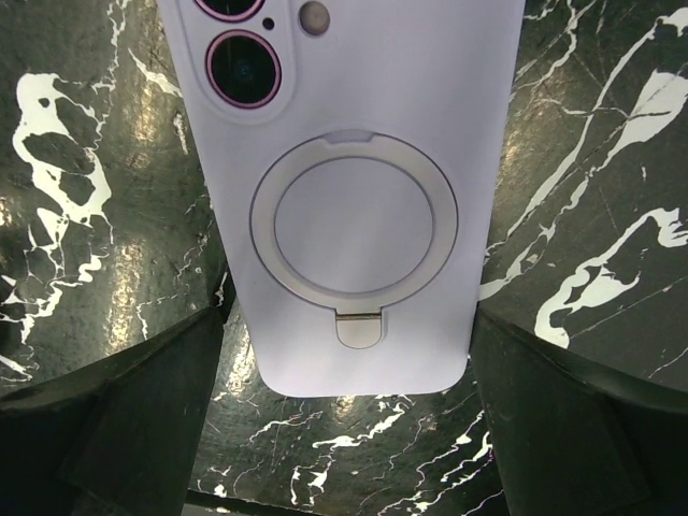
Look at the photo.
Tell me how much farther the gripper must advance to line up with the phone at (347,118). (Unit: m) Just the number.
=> 0.007
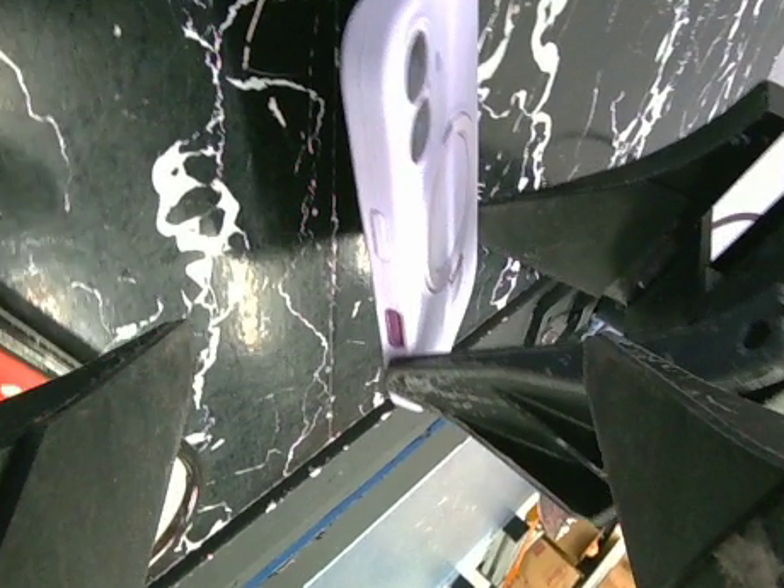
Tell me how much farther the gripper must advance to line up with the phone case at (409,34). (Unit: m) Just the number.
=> 0.046
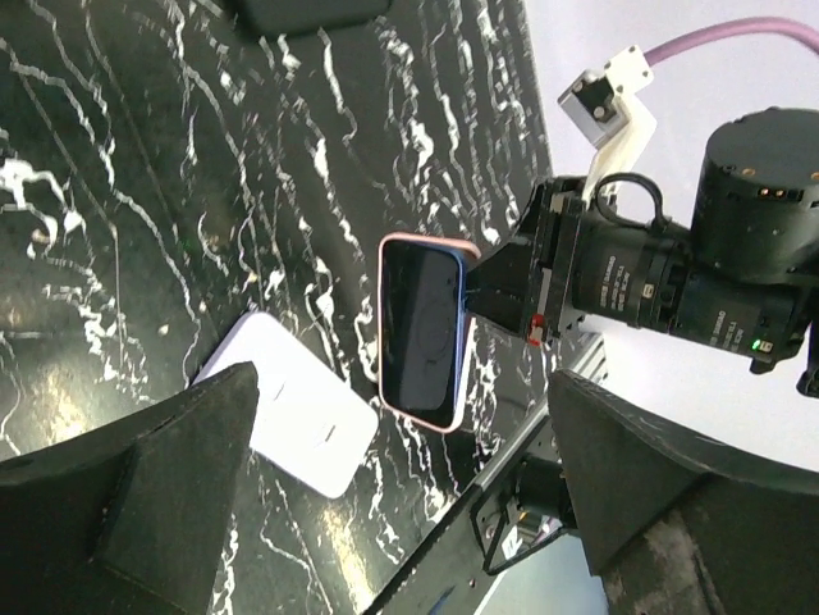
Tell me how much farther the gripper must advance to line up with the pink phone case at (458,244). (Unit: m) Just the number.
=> 0.174
